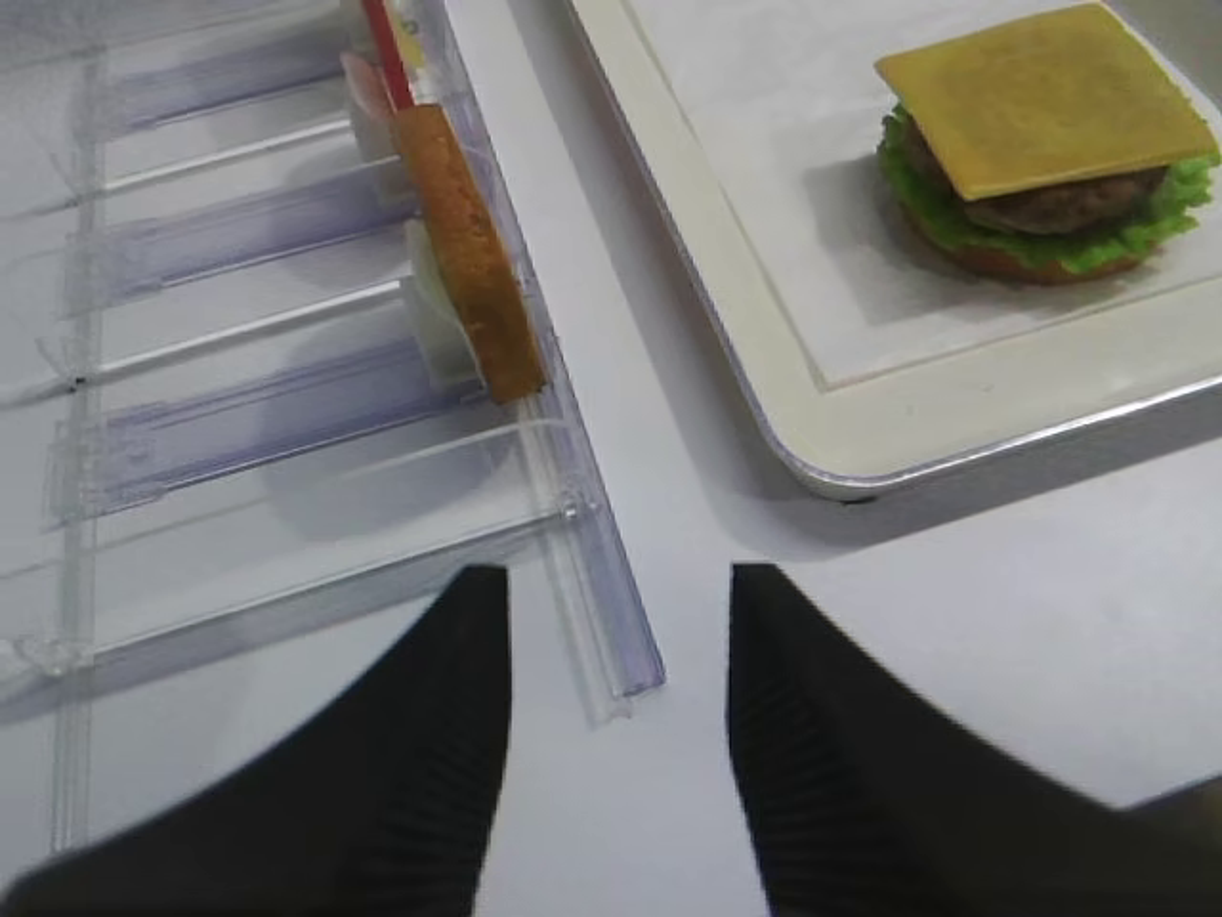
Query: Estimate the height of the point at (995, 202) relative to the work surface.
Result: It's 38 millimetres up.
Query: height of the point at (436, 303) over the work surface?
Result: It's 54 millimetres up.
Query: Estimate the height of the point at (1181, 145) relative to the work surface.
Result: It's 48 millimetres up.
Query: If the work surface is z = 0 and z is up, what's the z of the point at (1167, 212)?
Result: Its height is 23 millimetres.
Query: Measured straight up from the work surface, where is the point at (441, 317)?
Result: It's 48 millimetres up.
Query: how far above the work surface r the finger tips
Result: The drop is 163 millimetres.
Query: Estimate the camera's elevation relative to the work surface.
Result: The camera is at 279 millimetres.
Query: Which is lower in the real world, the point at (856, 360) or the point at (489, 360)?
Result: The point at (856, 360) is lower.
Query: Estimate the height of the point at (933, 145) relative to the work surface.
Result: It's 47 millimetres up.
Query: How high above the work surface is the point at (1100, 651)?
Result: Its height is 0 millimetres.
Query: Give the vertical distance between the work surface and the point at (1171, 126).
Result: It's 49 millimetres up.
